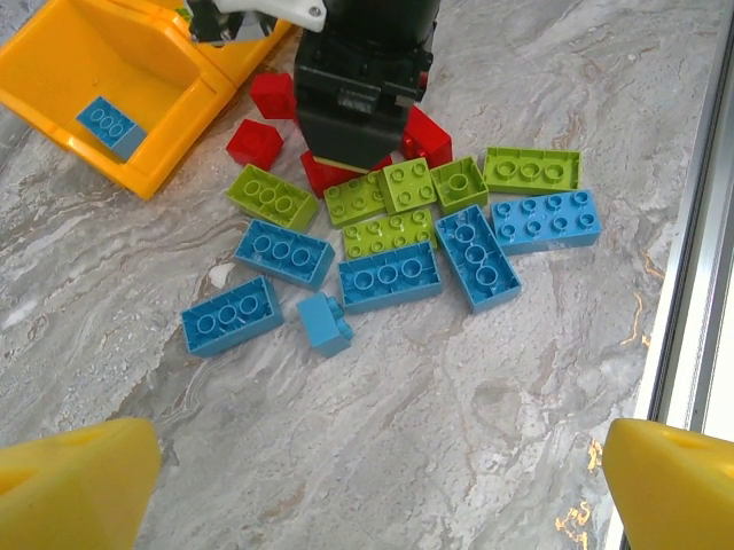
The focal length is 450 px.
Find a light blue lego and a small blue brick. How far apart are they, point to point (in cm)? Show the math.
Light blue lego: at (393, 277), depth ≈ 30.2 cm
Small blue brick: at (562, 220), depth ≈ 28.3 cm
Difference in the image plane ≈ 11.2 cm
Depth difference = 30.2 - 28.3 = 1.9 cm
Straight-line distance = √(difference in the image plane² + depth difference²) = √(11.2² + 1.9²) = 11.4 cm
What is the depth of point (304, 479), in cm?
27.6
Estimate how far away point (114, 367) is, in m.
0.332
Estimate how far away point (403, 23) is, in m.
0.206
